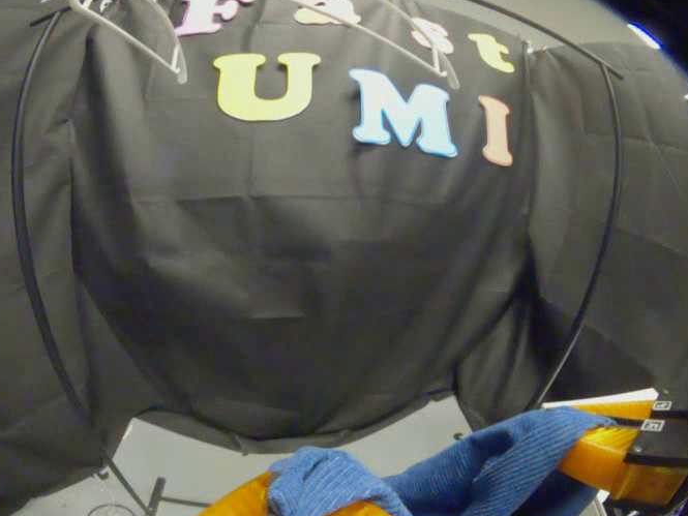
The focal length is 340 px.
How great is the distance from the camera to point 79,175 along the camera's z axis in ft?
2.346

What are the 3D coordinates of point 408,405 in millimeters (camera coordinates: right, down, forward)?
(248, 575, 1046)

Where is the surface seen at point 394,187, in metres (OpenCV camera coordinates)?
(0.138, -0.213, 0.857)

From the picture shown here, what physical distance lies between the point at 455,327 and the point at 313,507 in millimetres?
1005

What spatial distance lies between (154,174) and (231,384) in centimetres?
74.0

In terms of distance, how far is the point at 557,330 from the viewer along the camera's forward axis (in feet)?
3.281

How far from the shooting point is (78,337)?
0.722 meters

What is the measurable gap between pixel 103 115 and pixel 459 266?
1.168m

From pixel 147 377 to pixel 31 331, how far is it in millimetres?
427

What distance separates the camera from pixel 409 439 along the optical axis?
996 millimetres

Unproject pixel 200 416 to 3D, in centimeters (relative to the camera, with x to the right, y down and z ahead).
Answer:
(-47.8, 60.9, 92.5)

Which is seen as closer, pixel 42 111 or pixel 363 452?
pixel 42 111

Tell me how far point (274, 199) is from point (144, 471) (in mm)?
1074

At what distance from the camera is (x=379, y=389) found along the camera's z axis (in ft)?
3.259

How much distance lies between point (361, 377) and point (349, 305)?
287mm

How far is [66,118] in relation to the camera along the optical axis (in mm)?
685

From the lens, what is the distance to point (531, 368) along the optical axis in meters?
1.084

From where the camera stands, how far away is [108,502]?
1.937 ft

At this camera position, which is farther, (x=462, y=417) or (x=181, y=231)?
(x=462, y=417)

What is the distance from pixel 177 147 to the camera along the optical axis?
750mm
